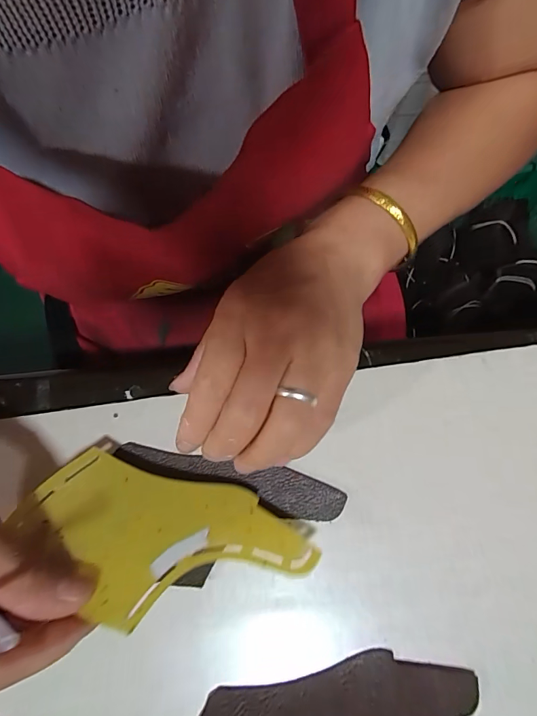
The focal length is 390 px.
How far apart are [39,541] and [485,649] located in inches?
9.58

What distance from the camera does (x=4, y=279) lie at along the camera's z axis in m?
0.69

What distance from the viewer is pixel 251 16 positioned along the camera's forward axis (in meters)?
0.16

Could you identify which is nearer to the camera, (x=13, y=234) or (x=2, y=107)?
(x=2, y=107)

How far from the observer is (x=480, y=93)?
0.805 feet

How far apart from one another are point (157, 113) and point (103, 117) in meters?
0.02

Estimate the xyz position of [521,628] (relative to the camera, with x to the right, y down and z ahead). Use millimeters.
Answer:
(142, 153, 213)

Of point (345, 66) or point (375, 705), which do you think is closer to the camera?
point (345, 66)

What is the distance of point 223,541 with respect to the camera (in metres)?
0.20

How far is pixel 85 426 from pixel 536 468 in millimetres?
283

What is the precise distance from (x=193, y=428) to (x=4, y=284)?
26.68 inches

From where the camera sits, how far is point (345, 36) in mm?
160

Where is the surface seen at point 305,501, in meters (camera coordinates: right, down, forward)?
(0.022, 0.086, 0.228)

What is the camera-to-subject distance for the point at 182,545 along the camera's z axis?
195 millimetres

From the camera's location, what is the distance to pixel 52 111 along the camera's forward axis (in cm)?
16.7

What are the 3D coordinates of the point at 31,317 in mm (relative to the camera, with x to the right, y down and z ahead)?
(-441, -73, 722)

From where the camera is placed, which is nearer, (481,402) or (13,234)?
(13,234)

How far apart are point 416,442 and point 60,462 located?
0.22 m

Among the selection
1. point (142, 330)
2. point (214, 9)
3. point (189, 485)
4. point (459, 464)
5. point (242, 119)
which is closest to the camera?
point (214, 9)

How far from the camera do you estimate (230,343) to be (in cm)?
18.5

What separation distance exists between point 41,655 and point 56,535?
5.0 cm

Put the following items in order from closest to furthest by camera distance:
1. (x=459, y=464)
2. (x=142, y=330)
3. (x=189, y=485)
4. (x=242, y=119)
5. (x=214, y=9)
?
(x=214, y=9)
(x=242, y=119)
(x=189, y=485)
(x=459, y=464)
(x=142, y=330)

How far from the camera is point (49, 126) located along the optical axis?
0.558ft
